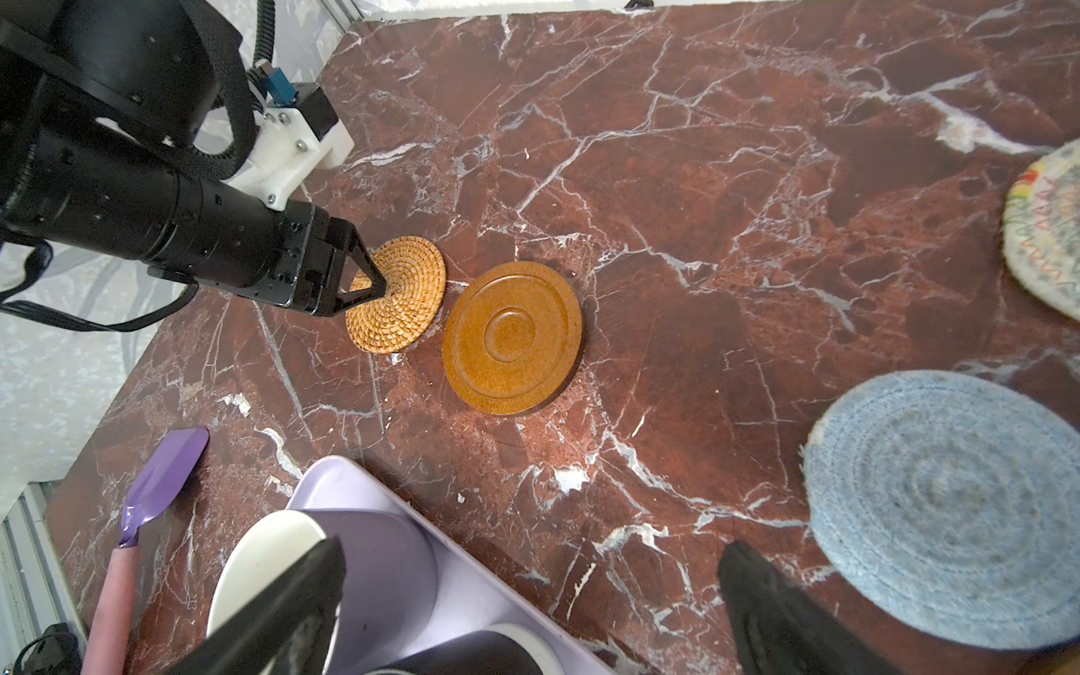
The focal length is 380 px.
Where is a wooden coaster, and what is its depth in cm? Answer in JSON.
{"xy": [512, 343], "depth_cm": 27.4}
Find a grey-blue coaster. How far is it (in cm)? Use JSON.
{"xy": [943, 465], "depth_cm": 17.2}
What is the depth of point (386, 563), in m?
0.209
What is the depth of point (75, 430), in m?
0.496
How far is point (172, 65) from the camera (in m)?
0.169
